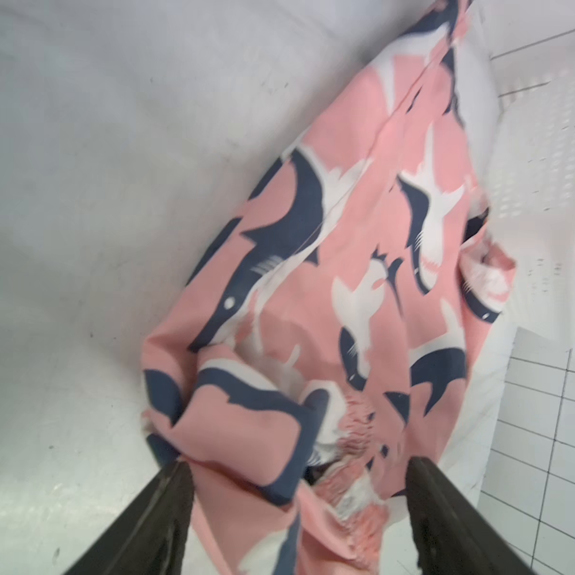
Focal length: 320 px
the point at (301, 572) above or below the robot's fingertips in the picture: below
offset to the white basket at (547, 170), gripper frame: right 11 inches / up 1 inch / forward 11 inches
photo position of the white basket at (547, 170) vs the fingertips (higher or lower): higher
